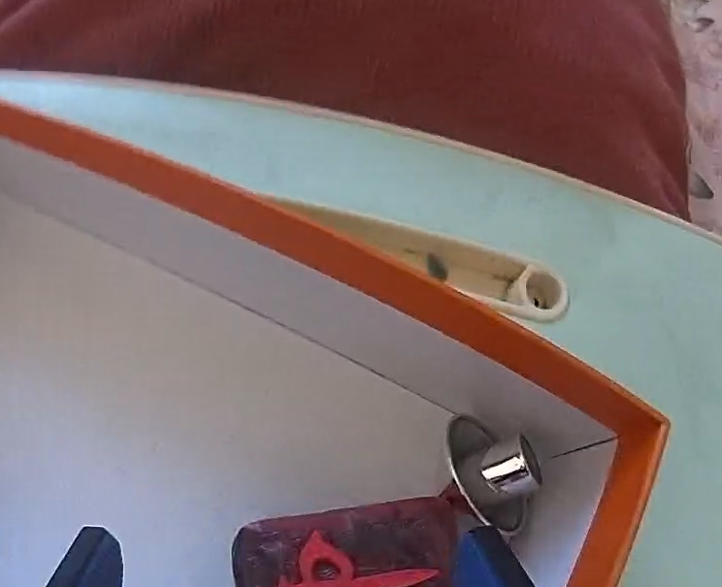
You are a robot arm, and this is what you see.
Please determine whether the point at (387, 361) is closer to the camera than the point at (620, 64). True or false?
True.
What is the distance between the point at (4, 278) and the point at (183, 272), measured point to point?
Roughly 70 mm.
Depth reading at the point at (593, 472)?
Roughly 146 mm.
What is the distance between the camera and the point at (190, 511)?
Roughly 170 mm.
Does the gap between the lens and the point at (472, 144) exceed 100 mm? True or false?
True.
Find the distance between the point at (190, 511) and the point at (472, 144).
Roughly 172 mm.
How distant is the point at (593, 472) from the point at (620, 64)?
Roughly 180 mm.
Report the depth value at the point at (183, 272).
Roughly 192 mm.
